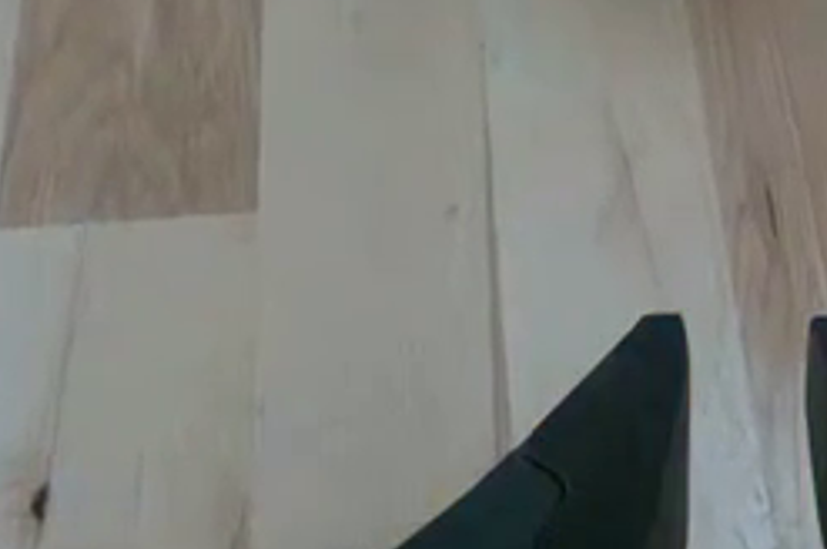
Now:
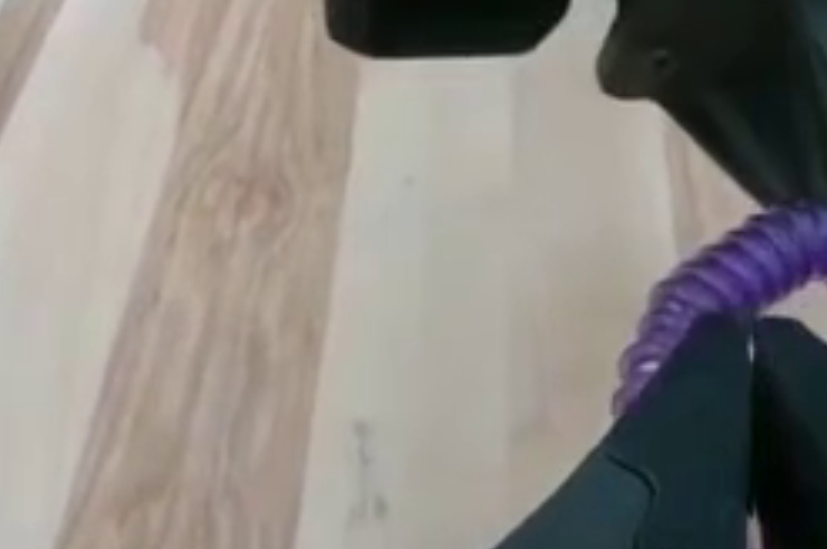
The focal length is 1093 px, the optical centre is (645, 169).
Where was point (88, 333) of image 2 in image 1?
out of view
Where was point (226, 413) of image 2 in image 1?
out of view
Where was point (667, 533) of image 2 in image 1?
on the gripper
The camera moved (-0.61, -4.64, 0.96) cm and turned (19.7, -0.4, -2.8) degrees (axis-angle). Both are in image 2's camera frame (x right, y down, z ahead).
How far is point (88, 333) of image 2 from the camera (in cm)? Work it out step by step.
Match in image 1: out of view, so can't triangulate
Depth by eye ≈ 24.5 cm
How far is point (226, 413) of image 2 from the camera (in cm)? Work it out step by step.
Match in image 1: out of view, so can't triangulate
Depth by eye ≈ 23.6 cm
